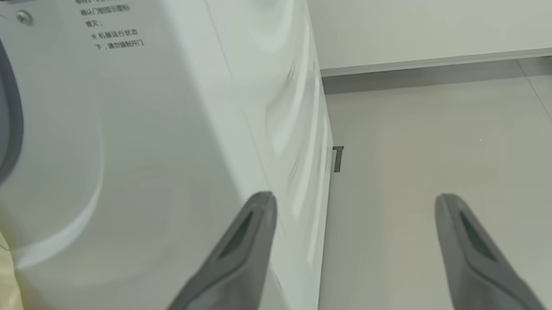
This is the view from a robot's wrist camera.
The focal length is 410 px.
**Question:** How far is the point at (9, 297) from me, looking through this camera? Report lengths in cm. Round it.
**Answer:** Roughly 41 cm.

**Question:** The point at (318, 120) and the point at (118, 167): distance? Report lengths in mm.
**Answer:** Roughly 447 mm.

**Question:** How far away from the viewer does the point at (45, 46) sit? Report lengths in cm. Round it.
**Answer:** Roughly 28 cm.

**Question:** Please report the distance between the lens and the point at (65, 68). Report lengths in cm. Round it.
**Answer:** Roughly 29 cm.

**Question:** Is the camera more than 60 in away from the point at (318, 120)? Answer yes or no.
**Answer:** No.

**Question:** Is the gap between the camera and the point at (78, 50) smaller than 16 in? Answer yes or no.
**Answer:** Yes.

